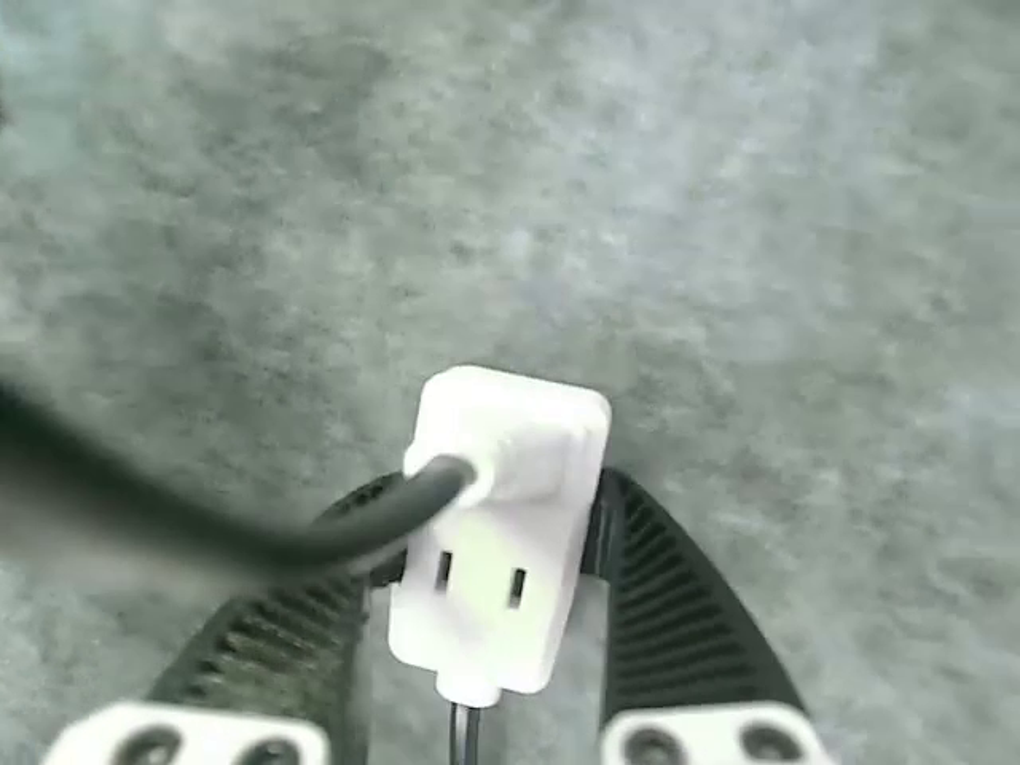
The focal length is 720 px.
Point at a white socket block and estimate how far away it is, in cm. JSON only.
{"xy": [506, 432], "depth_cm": 10.8}
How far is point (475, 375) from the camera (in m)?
0.118
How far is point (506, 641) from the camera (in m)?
0.118
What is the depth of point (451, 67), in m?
0.122
